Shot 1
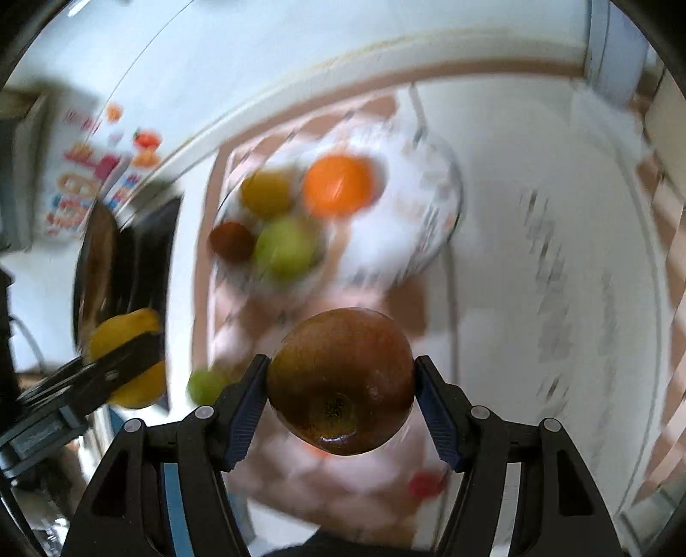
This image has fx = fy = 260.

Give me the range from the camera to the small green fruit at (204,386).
10.1 in
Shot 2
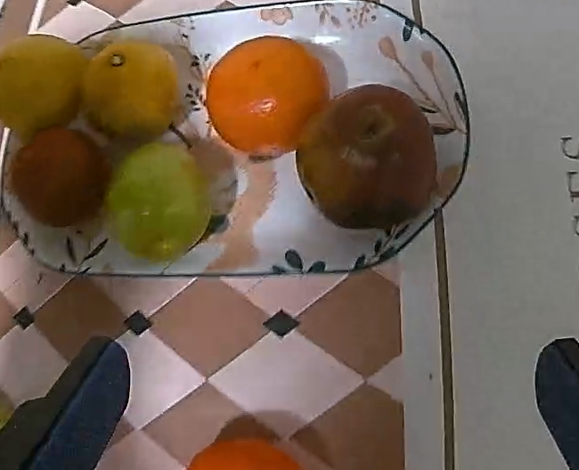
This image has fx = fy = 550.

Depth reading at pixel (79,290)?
12.5 in
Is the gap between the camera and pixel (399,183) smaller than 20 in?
yes
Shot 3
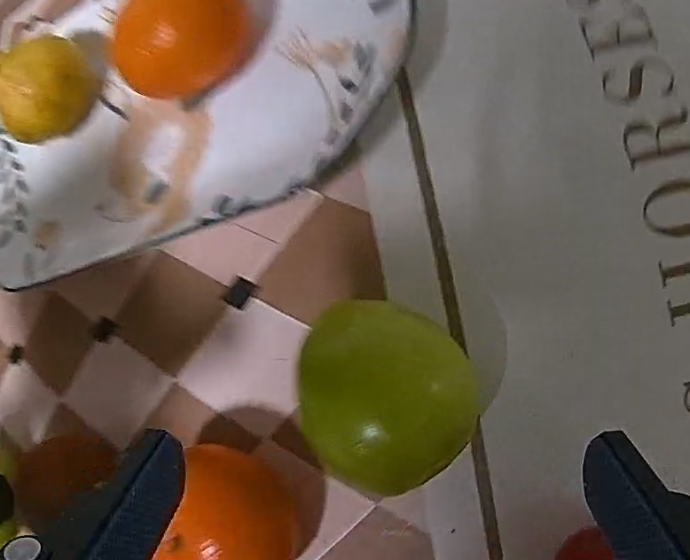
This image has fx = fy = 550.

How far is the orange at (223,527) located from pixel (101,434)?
4.5 in
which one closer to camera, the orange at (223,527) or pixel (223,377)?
the orange at (223,527)
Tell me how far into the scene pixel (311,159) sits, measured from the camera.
7.7 in
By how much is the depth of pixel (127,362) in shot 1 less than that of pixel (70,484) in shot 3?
4.4 in
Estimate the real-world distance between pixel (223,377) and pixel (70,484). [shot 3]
3.5 in
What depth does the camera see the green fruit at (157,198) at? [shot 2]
10.2 in
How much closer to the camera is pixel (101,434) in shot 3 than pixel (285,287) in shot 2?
1.7 in
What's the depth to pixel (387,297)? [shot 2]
11.0 in
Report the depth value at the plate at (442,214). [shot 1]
7.7 in
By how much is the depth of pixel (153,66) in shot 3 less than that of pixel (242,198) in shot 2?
3.9 in
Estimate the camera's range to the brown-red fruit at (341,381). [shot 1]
3.2 in
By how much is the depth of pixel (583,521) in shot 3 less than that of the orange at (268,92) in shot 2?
3.8 in
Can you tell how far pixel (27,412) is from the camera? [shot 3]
10.8 in
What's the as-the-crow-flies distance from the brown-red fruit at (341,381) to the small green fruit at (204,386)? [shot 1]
9.8 in
